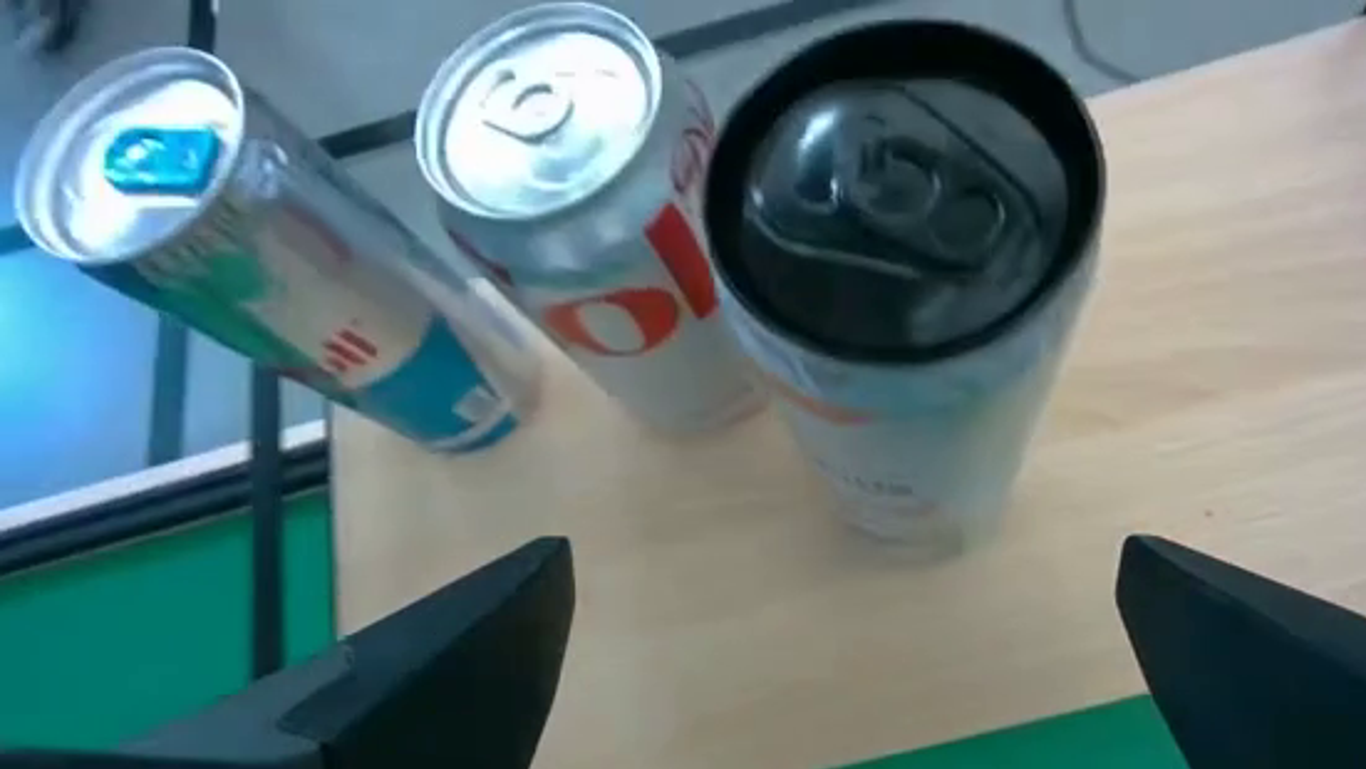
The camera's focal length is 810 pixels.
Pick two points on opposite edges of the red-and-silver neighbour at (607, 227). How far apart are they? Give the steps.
Real size ≈ 6.0 cm
Endpoints: (523, 312), (712, 123)
Apparent size = √((712 - 523)² + (312 - 123)²) = 267 px
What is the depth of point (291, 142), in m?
0.176
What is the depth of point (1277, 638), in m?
0.077
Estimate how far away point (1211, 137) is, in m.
0.273
